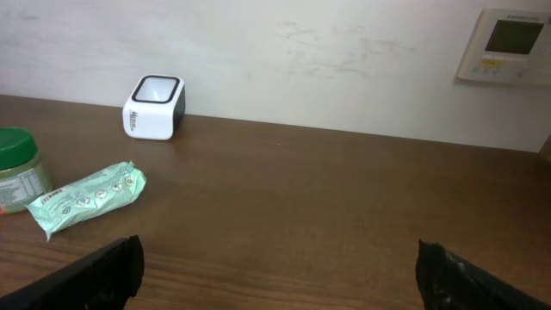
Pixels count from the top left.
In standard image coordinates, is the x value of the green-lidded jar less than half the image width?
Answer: yes
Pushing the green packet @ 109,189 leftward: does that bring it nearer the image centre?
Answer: no
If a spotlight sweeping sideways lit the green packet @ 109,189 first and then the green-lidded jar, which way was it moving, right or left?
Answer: left
